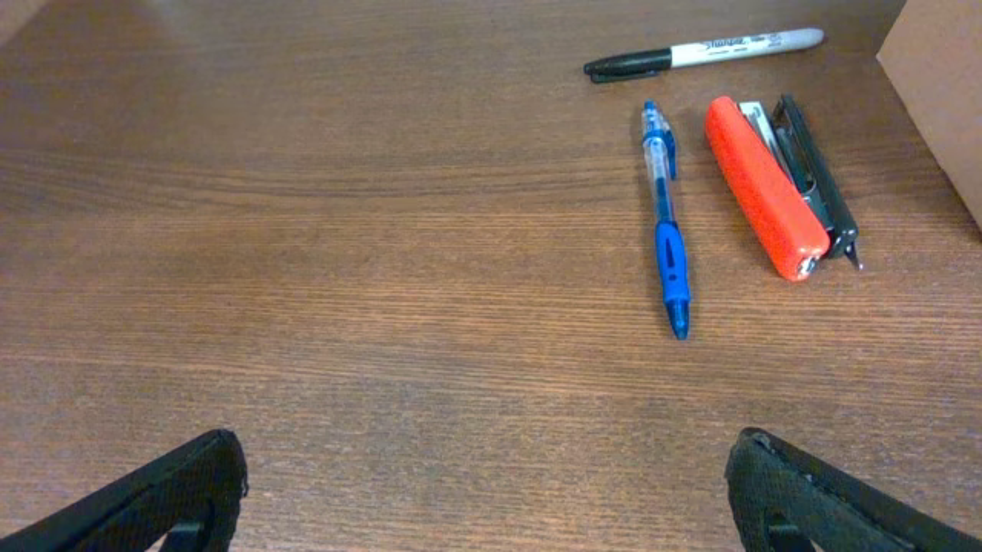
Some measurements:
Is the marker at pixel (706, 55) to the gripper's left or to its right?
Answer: It's right for the marker at pixel (706, 55).
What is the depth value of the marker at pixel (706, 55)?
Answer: Maybe 29.2 cm.
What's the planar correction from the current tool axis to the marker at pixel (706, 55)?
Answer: You'd move 12.6 cm to the right and 6.1 cm up.
